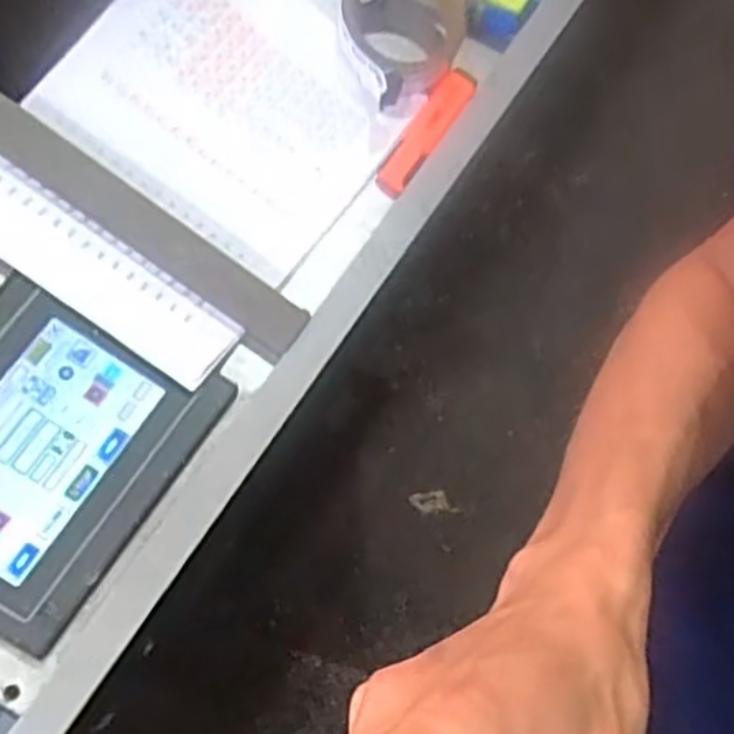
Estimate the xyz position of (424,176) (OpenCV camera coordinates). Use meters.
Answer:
(0.044, -0.137, 0.674)

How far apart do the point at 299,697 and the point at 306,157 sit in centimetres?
101.7

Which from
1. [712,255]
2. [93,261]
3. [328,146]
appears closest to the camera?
[712,255]

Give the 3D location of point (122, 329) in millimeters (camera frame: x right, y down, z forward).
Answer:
(-162, -23, 598)

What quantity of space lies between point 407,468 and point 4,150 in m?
1.08

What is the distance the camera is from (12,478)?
1.799 ft

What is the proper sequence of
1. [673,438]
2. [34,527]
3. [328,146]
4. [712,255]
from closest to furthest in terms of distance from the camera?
[673,438] → [712,255] → [34,527] → [328,146]

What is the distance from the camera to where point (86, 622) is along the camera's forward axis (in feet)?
1.73

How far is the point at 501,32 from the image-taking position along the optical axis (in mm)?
728

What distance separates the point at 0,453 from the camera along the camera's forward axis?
1.813 feet

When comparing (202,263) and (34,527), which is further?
(202,263)

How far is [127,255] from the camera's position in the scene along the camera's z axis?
609mm

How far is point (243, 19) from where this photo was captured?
683mm

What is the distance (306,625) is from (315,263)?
0.95 metres

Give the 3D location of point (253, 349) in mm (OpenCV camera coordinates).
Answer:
(-77, -10, 612)

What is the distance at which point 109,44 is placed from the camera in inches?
25.54

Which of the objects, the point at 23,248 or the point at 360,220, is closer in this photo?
the point at 23,248

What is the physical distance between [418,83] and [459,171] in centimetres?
7.1

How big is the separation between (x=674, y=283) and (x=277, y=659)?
1.16 meters

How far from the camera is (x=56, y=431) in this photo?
0.56 metres

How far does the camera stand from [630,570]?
278 mm

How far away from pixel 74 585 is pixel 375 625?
0.99 meters

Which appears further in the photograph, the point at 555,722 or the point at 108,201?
the point at 108,201
